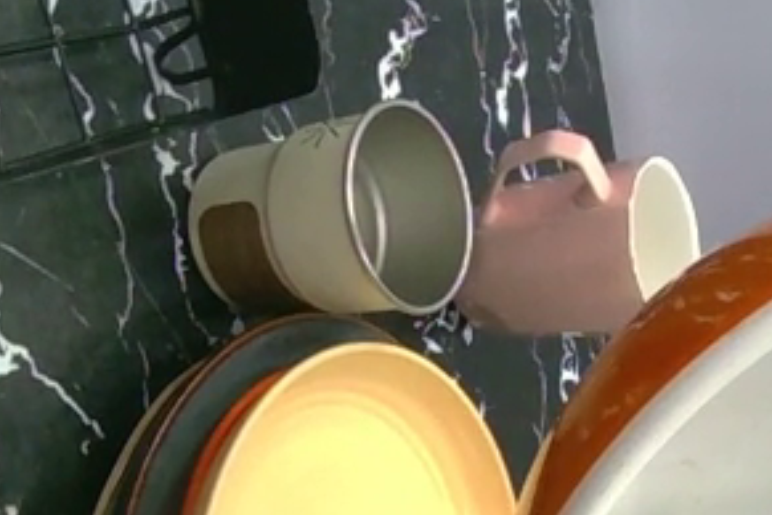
- If you cut the photo vertically between the cup and the pink mug, would the pink mug be on the right-hand piece?
- yes
- Reading the picture like a line of English text, which of the pink mug or the cup would you reach last?
- the pink mug
